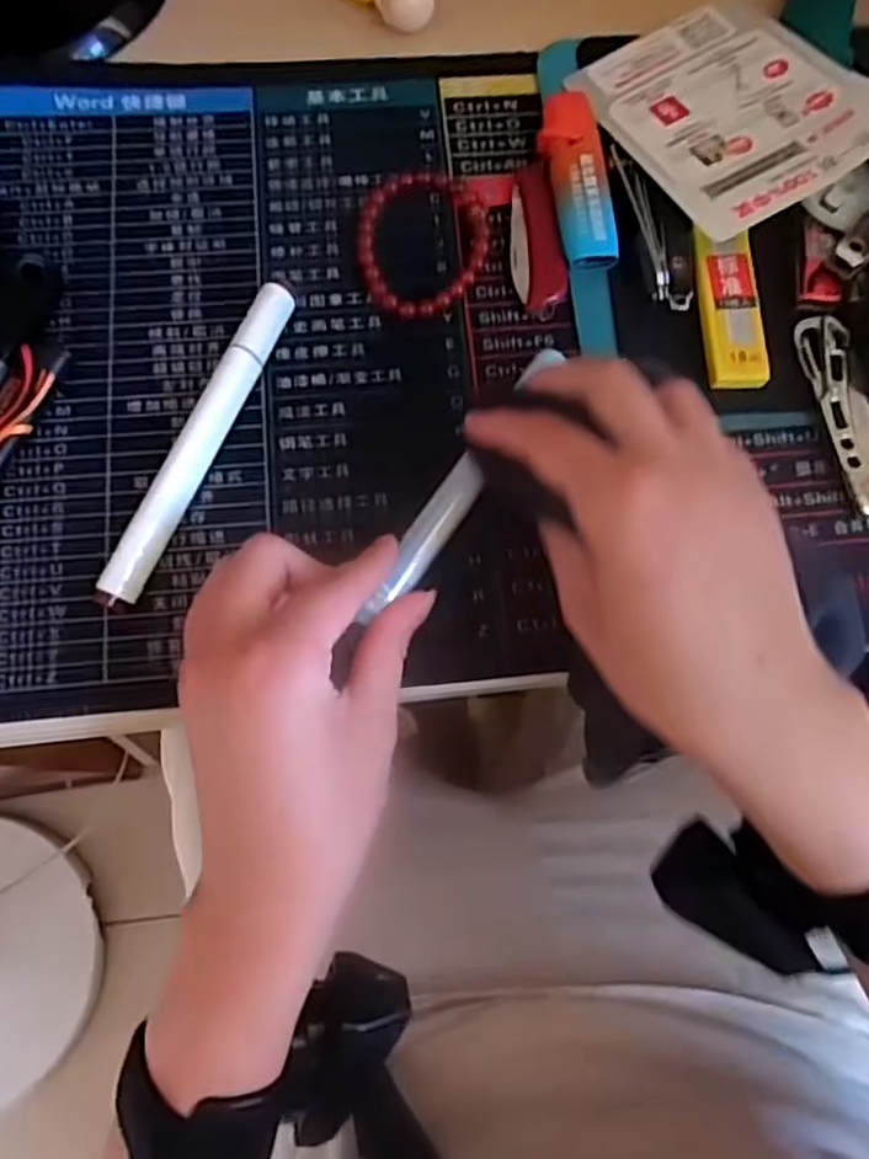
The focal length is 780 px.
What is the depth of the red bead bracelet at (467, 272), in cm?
34.4
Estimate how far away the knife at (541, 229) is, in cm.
34.7
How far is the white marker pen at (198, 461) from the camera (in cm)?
31.3
